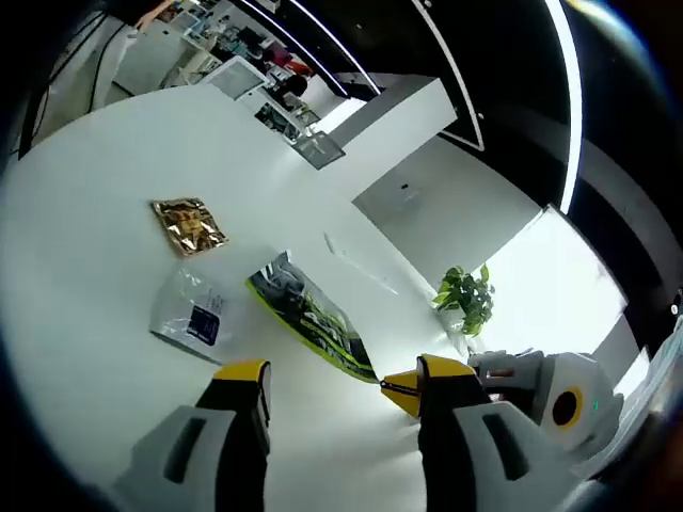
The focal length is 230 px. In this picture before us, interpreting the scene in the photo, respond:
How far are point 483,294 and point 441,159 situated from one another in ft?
9.78

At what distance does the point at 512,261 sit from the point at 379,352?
2.71m

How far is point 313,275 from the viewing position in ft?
0.97

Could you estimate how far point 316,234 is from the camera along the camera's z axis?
409mm

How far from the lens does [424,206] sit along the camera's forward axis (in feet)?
9.98

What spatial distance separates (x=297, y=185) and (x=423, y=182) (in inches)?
123.79

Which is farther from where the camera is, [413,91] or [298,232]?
[413,91]

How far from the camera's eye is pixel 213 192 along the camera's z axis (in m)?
0.22

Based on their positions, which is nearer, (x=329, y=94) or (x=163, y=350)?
(x=163, y=350)

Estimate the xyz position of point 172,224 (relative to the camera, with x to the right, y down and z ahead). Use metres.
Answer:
(-0.142, -0.026, 0.143)

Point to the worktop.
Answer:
[96,203]

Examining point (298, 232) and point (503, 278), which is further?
point (503, 278)

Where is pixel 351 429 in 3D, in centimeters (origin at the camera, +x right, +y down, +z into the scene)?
(0.5, 15.4, 15.6)

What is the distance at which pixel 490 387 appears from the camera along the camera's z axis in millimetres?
117

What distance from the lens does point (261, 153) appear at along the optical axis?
45.5 cm

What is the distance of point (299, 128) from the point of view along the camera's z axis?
216.9cm

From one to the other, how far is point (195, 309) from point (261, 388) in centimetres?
8.0

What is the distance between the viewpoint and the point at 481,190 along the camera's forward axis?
264.1 centimetres
